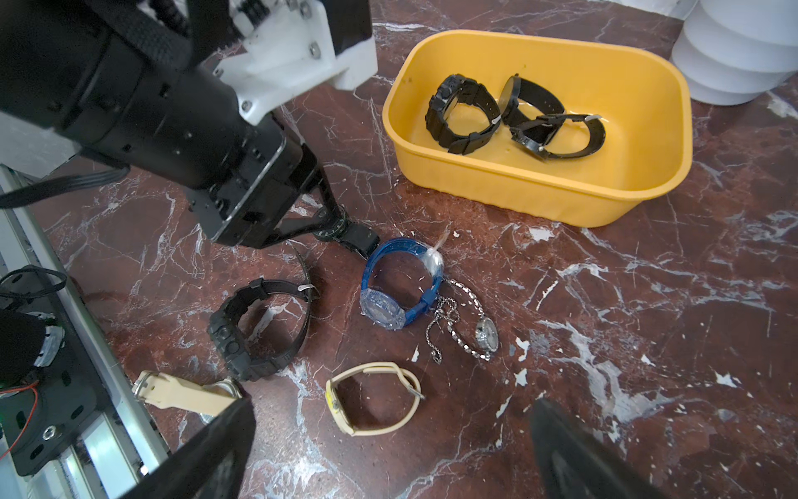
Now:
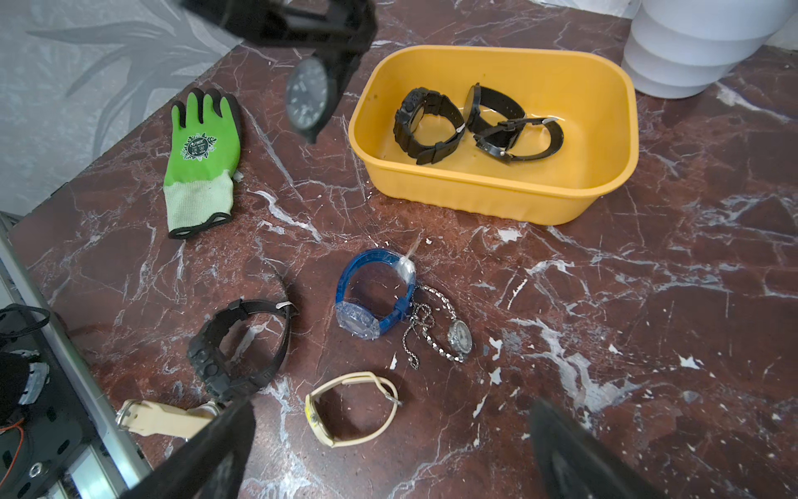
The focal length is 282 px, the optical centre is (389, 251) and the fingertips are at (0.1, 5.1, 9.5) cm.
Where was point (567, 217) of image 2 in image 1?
[605, 220]
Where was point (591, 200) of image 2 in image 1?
[633, 204]
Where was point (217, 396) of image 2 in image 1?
[236, 374]
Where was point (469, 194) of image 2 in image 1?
[503, 188]
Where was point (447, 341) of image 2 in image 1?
[472, 337]
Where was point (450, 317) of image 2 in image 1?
[476, 314]
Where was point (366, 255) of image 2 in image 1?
[392, 243]
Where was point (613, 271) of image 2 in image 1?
[649, 279]
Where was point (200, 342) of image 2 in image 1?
[222, 319]
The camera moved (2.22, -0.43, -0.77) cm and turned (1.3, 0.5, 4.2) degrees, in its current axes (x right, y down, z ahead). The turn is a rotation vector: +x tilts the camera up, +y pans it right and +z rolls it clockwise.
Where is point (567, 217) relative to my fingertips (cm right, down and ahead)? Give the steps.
Match in image 1: (605, 220)
Lens distortion: small
Corrected for the turn = (605, 220) rotated by (-1.3, -0.5, -4.2) degrees = (598, 211)
Shift in x = 598 - 567 = 31 px
Pixels from centre = 598 - 389 = 209 px
Depth = (focal length * move right - pixels from centre * move ahead) / shift = (282 * 2.22 - 209 * (-0.77)) / 31 = (626.04 - (-160.93)) / 31 = 786.97 / 31 = 25.4 cm
Right of the camera ~ 16.1 cm
Down from the camera ~ -2.9 cm
From the fingertips = (right, down, depth) - fingertips = (16.1, -2.9, 25.4) - (0.1, 5.1, 9.5) = (16.0, -8.0, 15.9) cm
Is that point where the fingertips would close? no
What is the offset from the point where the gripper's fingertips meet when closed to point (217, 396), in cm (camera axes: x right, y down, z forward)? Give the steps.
Match in image 1: (236, 374)
Lens distortion: small
Corrected for the turn = (236, 374) rotated by (-1.3, -0.5, -4.2) degrees = (241, 393)
Shift in x = 241 - 217 = 24 px
Pixels from centre = 241 - 389 = -148 px
Depth = (focal length * move right - pixels from centre * move ahead) / shift = (282 * 2.22 - (-148) * (-0.77)) / 24 = (626.04 - 113.96) / 24 = 512.08 / 24 = 21.3 cm
Right of the camera ~ -13.0 cm
Down from the camera ~ 10.2 cm
From the fingertips = (right, down, depth) - fingertips = (-13.0, 10.2, 21.3) - (0.1, 5.1, 9.5) = (-13.1, 5.1, 11.8) cm
Is that point where the fingertips would close? no
